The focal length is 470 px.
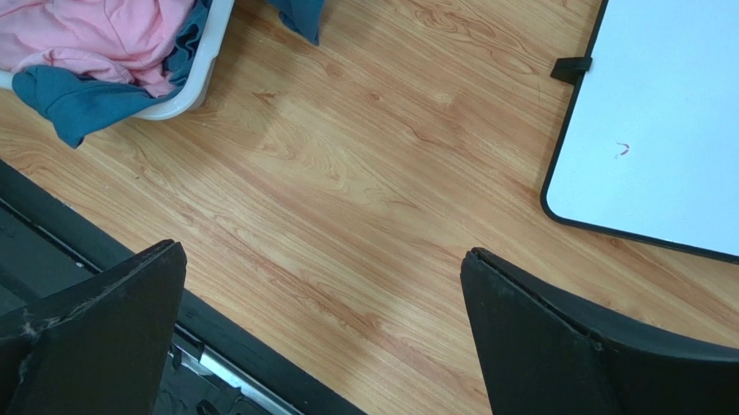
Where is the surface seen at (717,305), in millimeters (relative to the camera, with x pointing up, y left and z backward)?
(-89, -312, -455)

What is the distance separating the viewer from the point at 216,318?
1.473 feet

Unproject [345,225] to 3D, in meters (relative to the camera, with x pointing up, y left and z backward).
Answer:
(-0.017, 0.024, -0.458)

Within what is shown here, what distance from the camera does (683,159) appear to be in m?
0.39

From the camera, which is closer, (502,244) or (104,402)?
(104,402)

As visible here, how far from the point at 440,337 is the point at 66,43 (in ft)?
1.39

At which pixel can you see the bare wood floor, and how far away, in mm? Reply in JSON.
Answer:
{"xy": [325, 256], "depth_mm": 454}

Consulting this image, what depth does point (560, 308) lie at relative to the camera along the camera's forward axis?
3.79 inches

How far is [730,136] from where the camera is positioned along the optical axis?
37.6 centimetres

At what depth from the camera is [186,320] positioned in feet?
1.47

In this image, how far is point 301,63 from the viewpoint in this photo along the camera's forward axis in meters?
0.48

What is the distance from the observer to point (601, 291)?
45.5 centimetres

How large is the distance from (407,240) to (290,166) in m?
0.14

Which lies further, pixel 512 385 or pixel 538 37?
pixel 538 37

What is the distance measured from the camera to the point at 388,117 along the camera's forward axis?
47.1 cm

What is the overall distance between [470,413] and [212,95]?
1.299 feet

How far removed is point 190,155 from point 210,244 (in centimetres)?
9.3

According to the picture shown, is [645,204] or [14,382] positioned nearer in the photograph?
[14,382]
